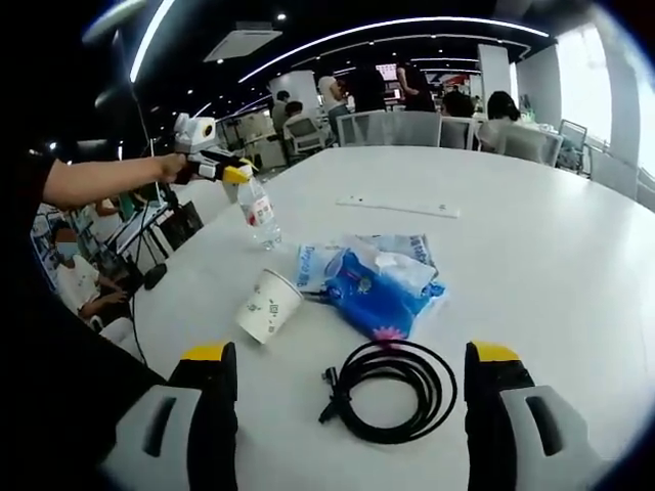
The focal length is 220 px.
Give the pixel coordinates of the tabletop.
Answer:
(553, 235)

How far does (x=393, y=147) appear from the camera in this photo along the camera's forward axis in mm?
969

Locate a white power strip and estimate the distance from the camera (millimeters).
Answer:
(399, 208), 483 millimeters

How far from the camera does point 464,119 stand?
948mm

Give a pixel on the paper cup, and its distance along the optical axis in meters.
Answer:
(266,305), 0.254 meters

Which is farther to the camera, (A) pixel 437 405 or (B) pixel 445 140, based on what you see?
(B) pixel 445 140

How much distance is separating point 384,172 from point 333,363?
0.62 metres

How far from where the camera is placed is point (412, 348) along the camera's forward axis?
228 millimetres

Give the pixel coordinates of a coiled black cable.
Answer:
[394, 389]

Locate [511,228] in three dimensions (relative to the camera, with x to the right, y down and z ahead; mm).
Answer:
(347, -45, 350)

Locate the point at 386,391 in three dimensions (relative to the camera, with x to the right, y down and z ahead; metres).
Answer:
(0.046, 0.152, 0.194)

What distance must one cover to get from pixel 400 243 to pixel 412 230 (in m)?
0.07

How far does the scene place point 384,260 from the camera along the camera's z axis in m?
0.24

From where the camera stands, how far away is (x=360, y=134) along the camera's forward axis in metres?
1.75

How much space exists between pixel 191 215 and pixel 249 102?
14.315 feet

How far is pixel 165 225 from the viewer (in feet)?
5.41

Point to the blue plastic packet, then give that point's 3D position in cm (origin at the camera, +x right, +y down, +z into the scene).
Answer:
(374, 281), at (3.7, 3.8, 26.2)

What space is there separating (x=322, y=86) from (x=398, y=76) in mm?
942

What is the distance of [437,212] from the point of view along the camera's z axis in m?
0.44

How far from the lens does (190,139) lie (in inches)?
10.76

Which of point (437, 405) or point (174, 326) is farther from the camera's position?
point (174, 326)

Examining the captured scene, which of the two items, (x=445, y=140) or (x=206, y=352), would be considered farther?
(x=445, y=140)
